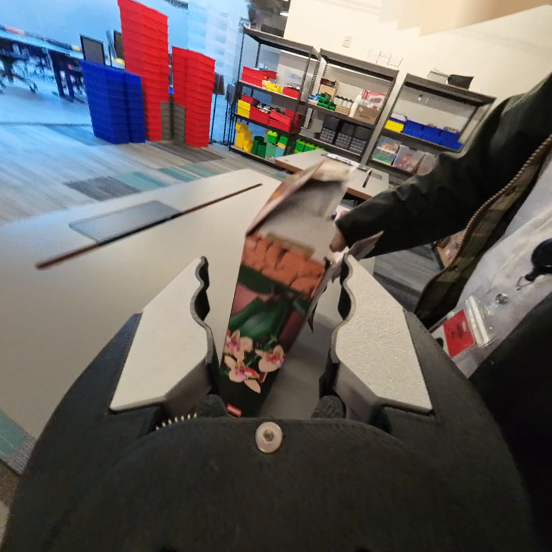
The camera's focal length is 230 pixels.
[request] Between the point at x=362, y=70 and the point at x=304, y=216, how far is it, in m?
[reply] approx 5.076 m
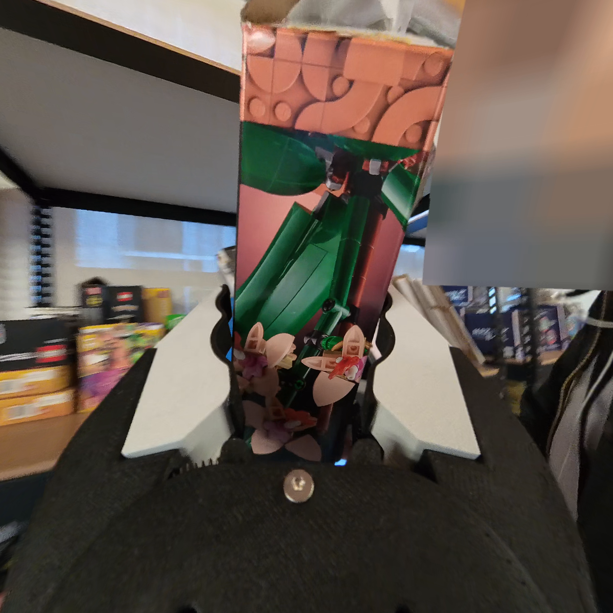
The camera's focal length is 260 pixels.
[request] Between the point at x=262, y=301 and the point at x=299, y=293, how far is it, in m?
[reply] approx 0.016 m
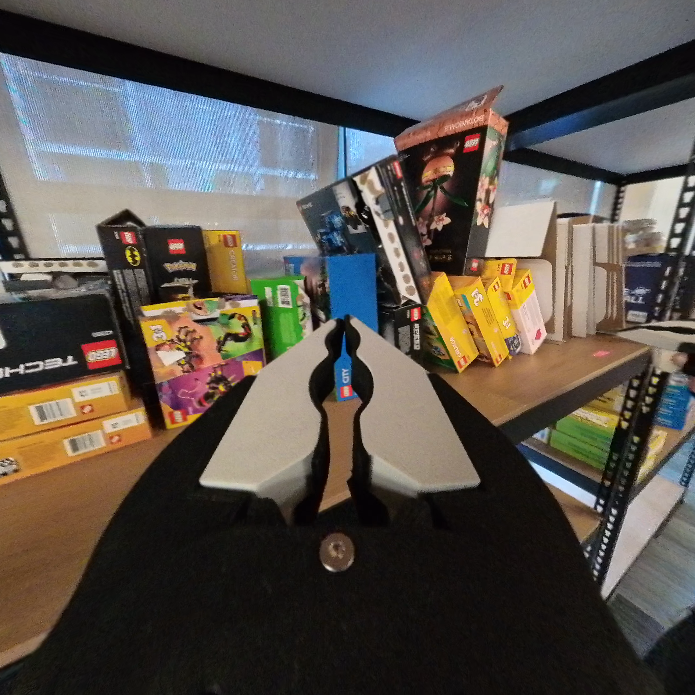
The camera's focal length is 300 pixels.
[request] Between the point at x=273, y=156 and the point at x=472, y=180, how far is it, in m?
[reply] approx 0.503 m
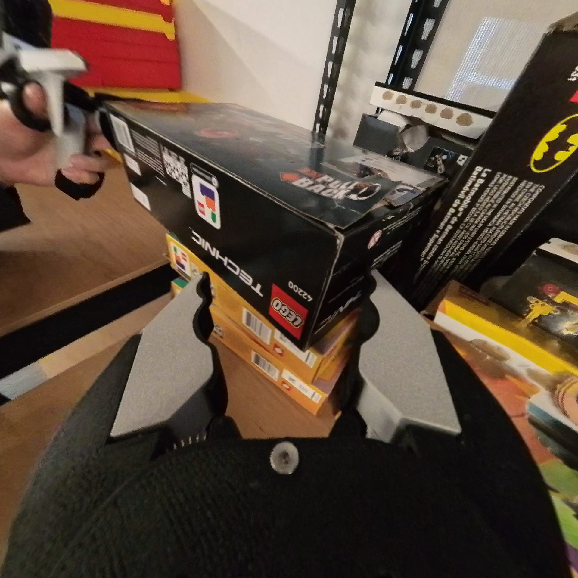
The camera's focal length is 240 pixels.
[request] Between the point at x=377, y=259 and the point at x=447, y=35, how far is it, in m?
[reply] approx 0.405 m
